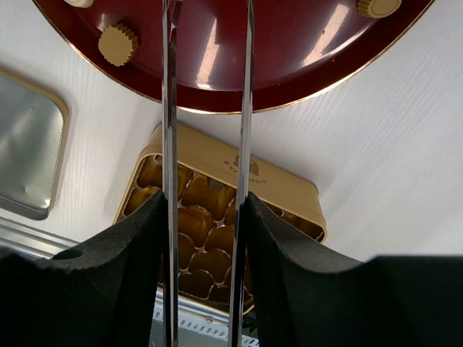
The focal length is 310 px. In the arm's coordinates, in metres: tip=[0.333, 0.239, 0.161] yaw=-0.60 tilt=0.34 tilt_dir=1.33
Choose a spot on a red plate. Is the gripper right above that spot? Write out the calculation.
Red plate: at (314, 40)
Where the gripper would land: (227, 95)
Offset right in the image ~ 0.064 m
Offset up in the image ~ 0.046 m
Image right, in the arm's axes = (cos(yaw), sin(yaw)) = (cos(-0.60), sin(-0.60)) = (0.825, -0.565)
Image up, in the arm's axes = (-sin(yaw), cos(yaw)) = (0.565, 0.825)
Move = offset right * image right + offset up * image up = 0.064 * (0.825, -0.565) + 0.046 * (0.565, 0.825) = (0.079, 0.002) m
New position = tip + move = (0.333, 0.239) + (0.079, 0.002) = (0.412, 0.241) m
Length of the move = sqrt(0.079**2 + 0.002**2) = 0.079 m
Lined up (within 0.02 m)? 0.079 >= 0.02, so no
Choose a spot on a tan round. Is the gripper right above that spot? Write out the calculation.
Tan round: at (118, 43)
Where the gripper would land: (227, 95)
Offset right in the image ~ -0.084 m
Offset up in the image ~ 0.042 m
Image right, in the arm's axes = (cos(yaw), sin(yaw)) = (cos(-0.60), sin(-0.60)) = (0.825, -0.565)
Image up, in the arm's axes = (-sin(yaw), cos(yaw)) = (0.565, 0.825)
Move = offset right * image right + offset up * image up = -0.084 * (0.825, -0.565) + 0.042 * (0.565, 0.825) = (-0.046, 0.082) m
New position = tip + move = (0.333, 0.239) + (-0.046, 0.082) = (0.287, 0.321) m
Length of the move = sqrt((-0.046)**2 + 0.082**2) = 0.094 m
Lined up (within 0.02 m)? 0.094 >= 0.02, so no
